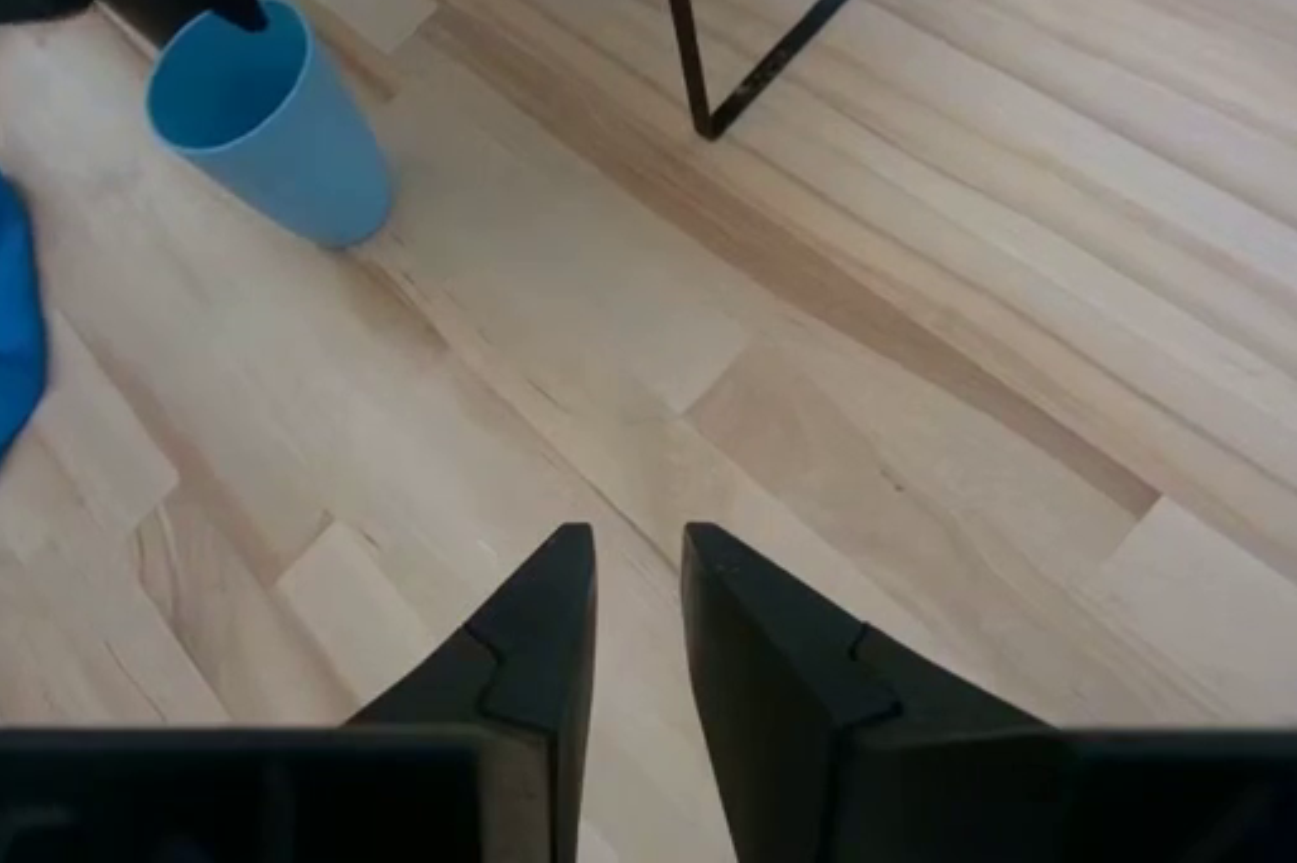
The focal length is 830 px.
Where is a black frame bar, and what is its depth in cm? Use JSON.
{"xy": [715, 119], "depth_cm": 39.2}
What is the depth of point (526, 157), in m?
0.41
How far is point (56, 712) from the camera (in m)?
0.38
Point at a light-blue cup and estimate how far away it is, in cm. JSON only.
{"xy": [215, 107], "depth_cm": 38.7}
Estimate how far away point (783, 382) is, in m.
0.35
